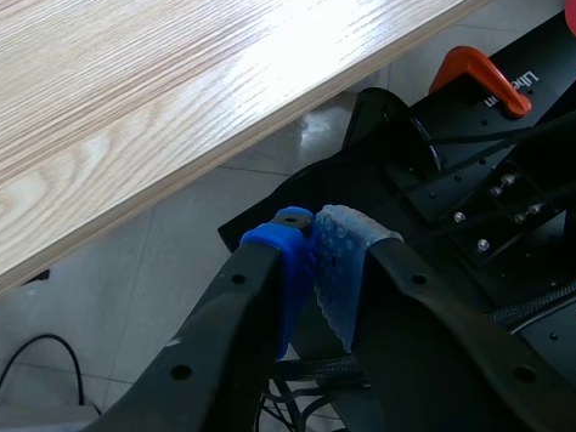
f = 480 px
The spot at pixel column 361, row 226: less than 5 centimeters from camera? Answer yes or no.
no

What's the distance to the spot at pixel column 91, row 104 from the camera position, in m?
0.22 meters

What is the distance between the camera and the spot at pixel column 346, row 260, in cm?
11 centimeters

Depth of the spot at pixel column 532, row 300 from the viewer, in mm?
369 millimeters

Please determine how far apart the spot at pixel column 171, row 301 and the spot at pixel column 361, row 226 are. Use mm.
898 millimeters

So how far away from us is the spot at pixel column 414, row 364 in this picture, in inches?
3 inches

